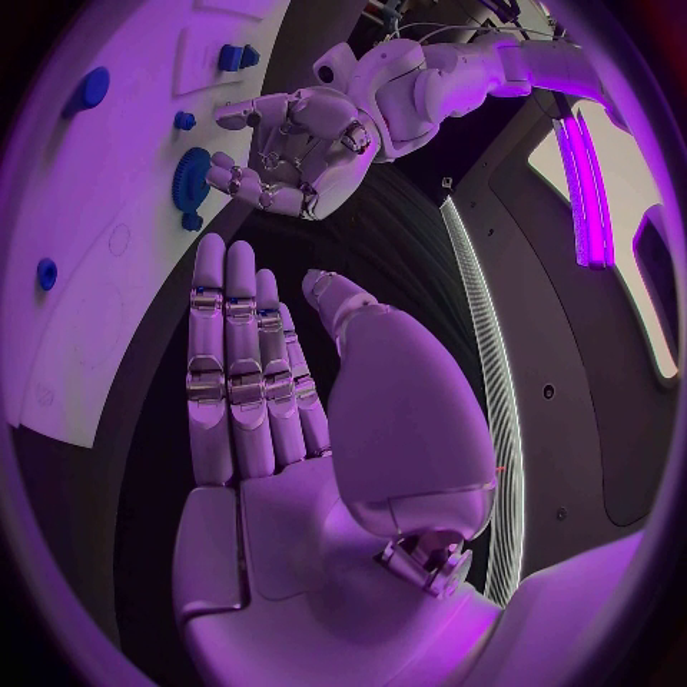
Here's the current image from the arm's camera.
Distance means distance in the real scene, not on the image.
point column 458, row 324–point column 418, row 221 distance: 0.95 m
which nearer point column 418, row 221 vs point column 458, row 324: point column 458, row 324
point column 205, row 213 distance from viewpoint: 0.22 m
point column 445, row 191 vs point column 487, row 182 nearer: point column 487, row 182
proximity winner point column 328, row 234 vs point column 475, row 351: point column 328, row 234
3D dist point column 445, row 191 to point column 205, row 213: 3.26 m
